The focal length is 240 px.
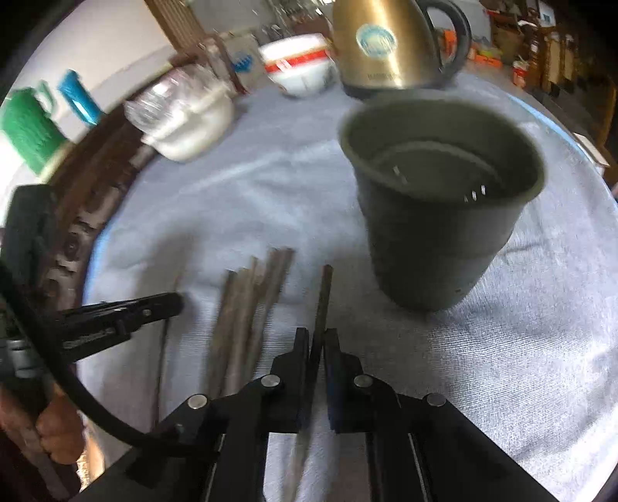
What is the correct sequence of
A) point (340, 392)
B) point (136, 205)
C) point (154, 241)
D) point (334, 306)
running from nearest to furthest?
point (340, 392)
point (334, 306)
point (154, 241)
point (136, 205)

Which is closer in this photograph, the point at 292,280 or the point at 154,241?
the point at 292,280

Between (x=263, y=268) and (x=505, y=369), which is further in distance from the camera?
(x=263, y=268)

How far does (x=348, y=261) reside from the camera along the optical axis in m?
0.162

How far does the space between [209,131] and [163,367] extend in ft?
1.156

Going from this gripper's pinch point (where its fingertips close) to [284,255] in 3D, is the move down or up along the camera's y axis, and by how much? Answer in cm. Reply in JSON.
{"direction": "up", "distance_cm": 5.0}

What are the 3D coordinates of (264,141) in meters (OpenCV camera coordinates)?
(-0.066, -0.177, 0.282)

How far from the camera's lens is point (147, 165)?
1.425ft

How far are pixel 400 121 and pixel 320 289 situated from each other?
0.111 meters

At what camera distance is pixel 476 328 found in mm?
114

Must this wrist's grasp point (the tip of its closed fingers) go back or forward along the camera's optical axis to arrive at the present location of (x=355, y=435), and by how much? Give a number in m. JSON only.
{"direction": "back", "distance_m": 0.020}

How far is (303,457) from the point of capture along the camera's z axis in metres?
0.110

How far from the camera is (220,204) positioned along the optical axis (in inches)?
9.38

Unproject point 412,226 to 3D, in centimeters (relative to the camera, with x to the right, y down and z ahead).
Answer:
(2.9, -1.3, 6.4)

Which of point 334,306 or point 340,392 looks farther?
point 334,306

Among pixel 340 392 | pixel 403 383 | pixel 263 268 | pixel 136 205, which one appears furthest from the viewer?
pixel 136 205

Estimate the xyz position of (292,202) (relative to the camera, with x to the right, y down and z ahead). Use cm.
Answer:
(-1.8, -6.3, 20.5)

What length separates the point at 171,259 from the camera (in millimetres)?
223

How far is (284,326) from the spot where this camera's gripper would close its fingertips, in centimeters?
3.0

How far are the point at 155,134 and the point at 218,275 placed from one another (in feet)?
0.944

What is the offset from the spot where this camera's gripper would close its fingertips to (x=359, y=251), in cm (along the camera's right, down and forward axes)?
(3.1, -5.1, 3.4)

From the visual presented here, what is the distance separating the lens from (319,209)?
0.192 metres

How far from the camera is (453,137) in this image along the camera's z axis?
83 millimetres

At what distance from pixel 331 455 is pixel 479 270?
12.4 cm

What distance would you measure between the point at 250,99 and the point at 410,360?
1.869 ft

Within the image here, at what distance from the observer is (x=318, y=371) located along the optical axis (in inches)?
5.26

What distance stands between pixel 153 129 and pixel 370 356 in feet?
1.379
